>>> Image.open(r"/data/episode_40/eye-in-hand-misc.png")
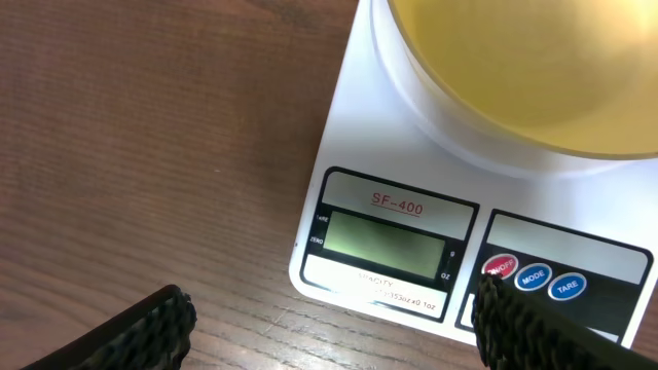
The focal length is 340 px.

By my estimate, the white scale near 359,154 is 14.8 cm from the camera.
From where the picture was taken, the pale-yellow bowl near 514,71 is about 12.9 cm away.
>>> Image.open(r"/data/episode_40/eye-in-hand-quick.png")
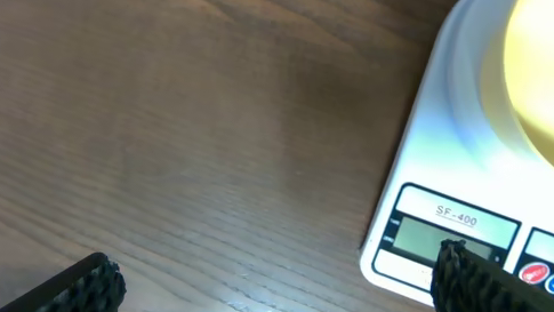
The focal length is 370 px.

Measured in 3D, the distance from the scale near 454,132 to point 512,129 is 5.1 cm.
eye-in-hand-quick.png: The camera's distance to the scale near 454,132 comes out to 20.8 cm.
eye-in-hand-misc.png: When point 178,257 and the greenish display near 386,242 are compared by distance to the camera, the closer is the greenish display near 386,242.
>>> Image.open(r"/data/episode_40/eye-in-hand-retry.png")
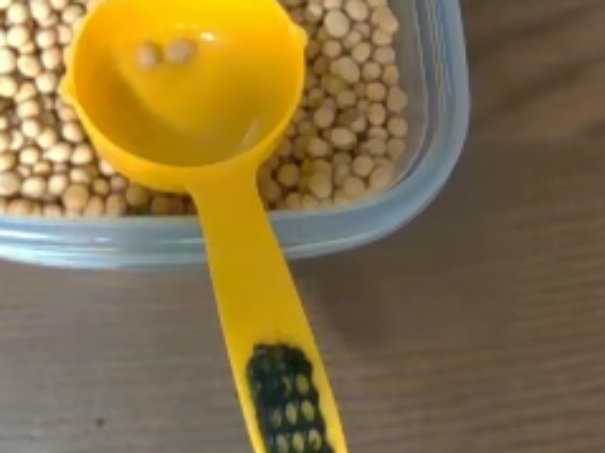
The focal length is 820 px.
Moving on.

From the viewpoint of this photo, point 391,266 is 30.0 cm away.
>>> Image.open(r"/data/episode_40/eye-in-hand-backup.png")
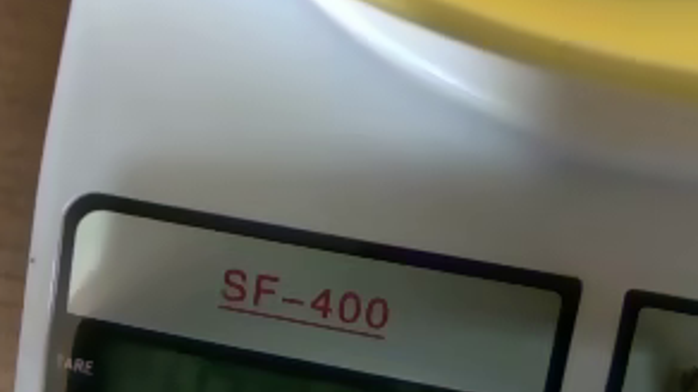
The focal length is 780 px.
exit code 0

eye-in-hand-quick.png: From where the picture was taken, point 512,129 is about 15.7 cm away.
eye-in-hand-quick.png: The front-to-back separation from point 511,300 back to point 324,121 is 16.5 cm.
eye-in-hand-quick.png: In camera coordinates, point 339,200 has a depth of 23.2 cm.
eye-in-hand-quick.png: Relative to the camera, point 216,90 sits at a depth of 24.0 cm.
